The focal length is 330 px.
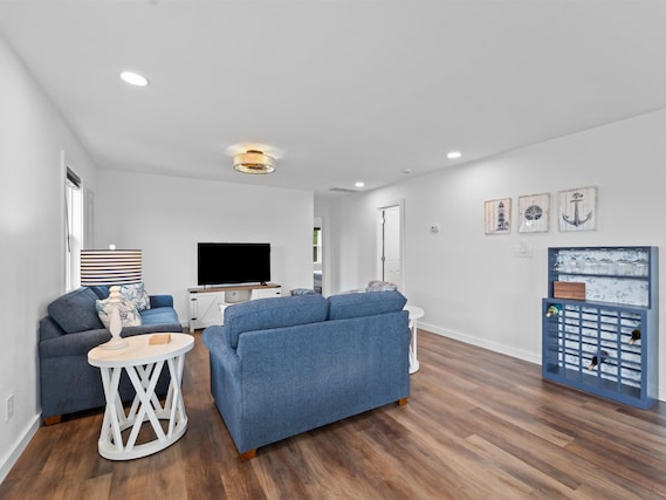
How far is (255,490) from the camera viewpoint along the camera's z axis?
1.73 metres

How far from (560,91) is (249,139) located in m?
2.71

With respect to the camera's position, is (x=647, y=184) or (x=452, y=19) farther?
(x=647, y=184)

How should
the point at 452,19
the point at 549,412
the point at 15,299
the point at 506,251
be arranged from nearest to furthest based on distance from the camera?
the point at 452,19 → the point at 15,299 → the point at 549,412 → the point at 506,251

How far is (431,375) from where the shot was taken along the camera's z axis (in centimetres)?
331

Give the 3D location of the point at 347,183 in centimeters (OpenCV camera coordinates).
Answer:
(24, -114, 568)

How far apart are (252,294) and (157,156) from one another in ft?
8.08

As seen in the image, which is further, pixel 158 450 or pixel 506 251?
pixel 506 251

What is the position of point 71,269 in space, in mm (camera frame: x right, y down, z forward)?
(-2666, 202, 3394)

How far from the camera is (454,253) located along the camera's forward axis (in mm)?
4600

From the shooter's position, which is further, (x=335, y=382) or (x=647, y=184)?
(x=647, y=184)

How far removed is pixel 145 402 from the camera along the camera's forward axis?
2024 millimetres

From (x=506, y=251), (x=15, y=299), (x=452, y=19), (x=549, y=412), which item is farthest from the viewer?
(x=506, y=251)

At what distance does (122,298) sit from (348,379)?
2.37 meters

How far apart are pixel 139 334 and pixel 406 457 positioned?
6.93 feet

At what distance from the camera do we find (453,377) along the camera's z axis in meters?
3.25

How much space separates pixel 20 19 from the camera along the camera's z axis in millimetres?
1670

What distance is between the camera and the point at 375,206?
245 inches

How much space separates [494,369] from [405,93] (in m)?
2.84

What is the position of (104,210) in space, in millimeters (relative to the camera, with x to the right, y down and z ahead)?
(-3263, -571, 4752)

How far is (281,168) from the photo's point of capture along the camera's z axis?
461cm

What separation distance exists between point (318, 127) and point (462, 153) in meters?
1.90

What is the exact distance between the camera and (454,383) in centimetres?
311
